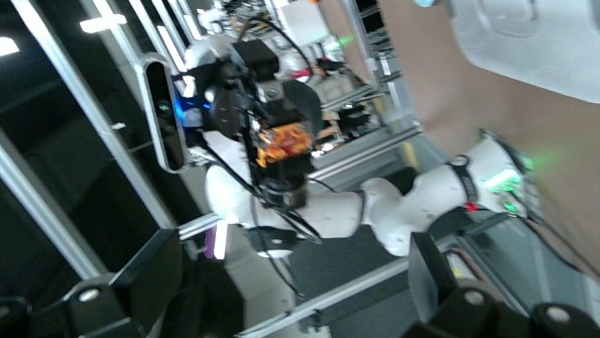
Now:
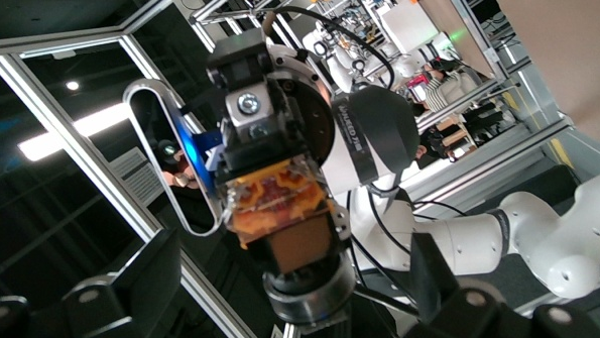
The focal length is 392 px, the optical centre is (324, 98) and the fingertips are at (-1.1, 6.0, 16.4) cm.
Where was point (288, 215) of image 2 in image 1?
[292, 151]
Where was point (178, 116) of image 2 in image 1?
[172, 83]
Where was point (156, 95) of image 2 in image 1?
[163, 66]
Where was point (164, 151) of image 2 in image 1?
[159, 108]
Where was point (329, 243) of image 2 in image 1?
[305, 168]
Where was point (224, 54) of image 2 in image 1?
[254, 56]
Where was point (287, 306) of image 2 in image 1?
[274, 196]
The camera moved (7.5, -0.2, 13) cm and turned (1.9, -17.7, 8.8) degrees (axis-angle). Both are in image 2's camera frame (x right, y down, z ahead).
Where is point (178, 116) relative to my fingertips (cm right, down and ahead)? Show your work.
Match in image 1: (172, 83)
Lens distortion: small
Corrected for the turn = (172, 83) rotated by (-1.9, 17.7, -8.8) degrees = (300, 110)
Shift in x = 300 - 178 = 122 px
Pixels from centre = 300 - 324 = -24 px
Depth = (focal length × move right - pixels from centre × move ahead) / shift = (392 × 7.5 - (-24) × 13) / 122 = (2940 - (-312)) / 122 = 3252 / 122 = 26.7 cm
Right of the camera = (x - centre x) × depth / focal length = (178 - 324) × 26.7 / 392 = -9.9 cm
Down from the camera = (y - centre y) × depth / focal length = (116 - 98) × 26.7 / 392 = 1.2 cm
Offset = (right, down, depth) - fingertips = (-9.9, 1.2, 26.7) - (-1.1, 6.0, 16.4) = (-8.8, -4.8, 10.3) cm
Would closing now pinch that exact spot? no
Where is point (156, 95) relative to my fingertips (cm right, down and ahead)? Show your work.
Match in image 1: (163, 66)
Lens distortion: small
Corrected for the turn = (163, 66) rotated by (-1.9, 17.7, -8.8) degrees = (290, 95)
Shift in x = 290 - 156 = 134 px
Pixels from centre = 290 - 324 = -34 px
Depth = (focal length × move right - pixels from centre × move ahead) / shift = (392 × 7.5 - (-34) × 13) / 134 = (2940 - (-442)) / 134 = 3382 / 134 = 25.2 cm
Right of the camera = (x - centre x) × depth / focal length = (156 - 324) × 25.2 / 392 = -10.8 cm
Down from the camera = (y - centre y) × depth / focal length = (95 - 98) × 25.2 / 392 = -0.2 cm
Offset = (right, down, depth) - fingertips = (-10.8, -0.2, 25.2) - (-1.1, 6.0, 16.4) = (-9.7, -6.2, 8.8) cm
Would closing now pinch that exact spot? no
